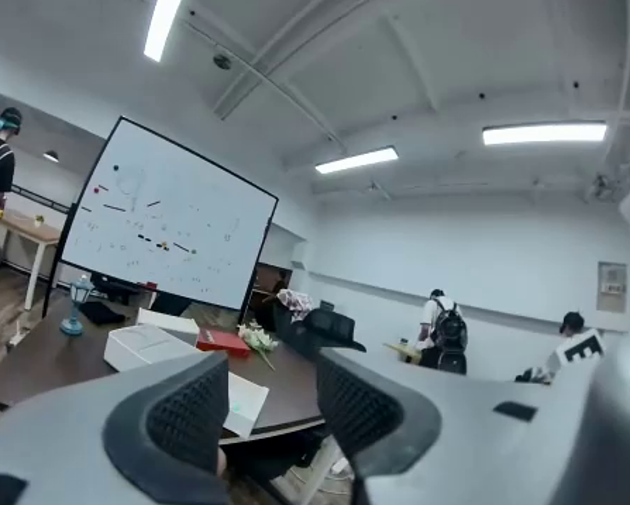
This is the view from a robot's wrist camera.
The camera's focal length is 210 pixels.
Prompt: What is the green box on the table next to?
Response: The box is red, beside white boxes.

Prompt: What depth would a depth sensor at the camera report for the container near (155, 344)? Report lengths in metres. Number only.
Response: 0.48

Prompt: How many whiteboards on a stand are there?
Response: There is one whiteboard on a stand.

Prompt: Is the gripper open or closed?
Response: It is open.

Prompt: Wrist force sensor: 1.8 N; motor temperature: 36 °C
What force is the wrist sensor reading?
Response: The wrist force sensor reads 1.8 N.

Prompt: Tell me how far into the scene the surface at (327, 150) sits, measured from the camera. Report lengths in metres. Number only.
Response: 3.42

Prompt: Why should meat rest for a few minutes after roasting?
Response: Resting lets the juices settle back into the meat so it stays moist when cut.

